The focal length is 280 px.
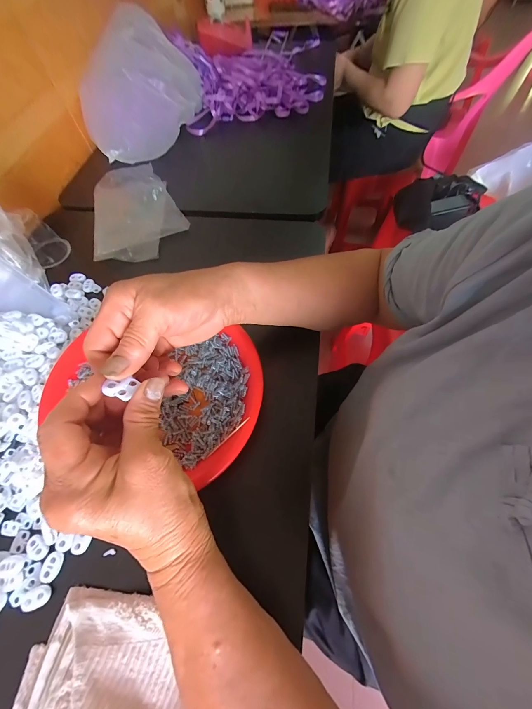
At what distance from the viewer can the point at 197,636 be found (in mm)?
163

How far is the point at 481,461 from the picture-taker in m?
0.18

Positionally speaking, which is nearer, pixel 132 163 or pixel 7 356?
pixel 7 356

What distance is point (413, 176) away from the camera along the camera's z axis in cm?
105.0

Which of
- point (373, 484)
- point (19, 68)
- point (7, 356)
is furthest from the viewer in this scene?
point (19, 68)

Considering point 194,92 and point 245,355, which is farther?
point 194,92

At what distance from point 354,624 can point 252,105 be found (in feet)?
2.94

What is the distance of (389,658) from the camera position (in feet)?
0.70

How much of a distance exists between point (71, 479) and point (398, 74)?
3.649 feet

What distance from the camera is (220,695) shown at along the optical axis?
15.4cm

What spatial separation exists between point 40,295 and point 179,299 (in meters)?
0.24

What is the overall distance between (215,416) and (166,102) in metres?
0.60

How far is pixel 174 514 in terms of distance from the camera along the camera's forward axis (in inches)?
6.89

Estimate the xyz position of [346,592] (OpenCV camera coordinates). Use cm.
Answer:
(9.1, 26.9, 31.1)

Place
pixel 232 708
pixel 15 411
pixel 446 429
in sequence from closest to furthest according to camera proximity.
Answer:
pixel 232 708, pixel 446 429, pixel 15 411

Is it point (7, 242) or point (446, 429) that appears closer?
point (446, 429)

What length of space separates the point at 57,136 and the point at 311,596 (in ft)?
2.87

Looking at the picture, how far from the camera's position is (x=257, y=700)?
0.16 m

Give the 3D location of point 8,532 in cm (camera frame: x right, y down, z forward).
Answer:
(-24.5, 16.9, 26.1)

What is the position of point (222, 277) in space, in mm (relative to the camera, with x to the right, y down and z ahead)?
(-38, -68, 242)

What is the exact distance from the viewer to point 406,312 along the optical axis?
30.3cm

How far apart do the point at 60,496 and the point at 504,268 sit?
30.6 cm

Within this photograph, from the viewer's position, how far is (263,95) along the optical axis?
60.1 centimetres
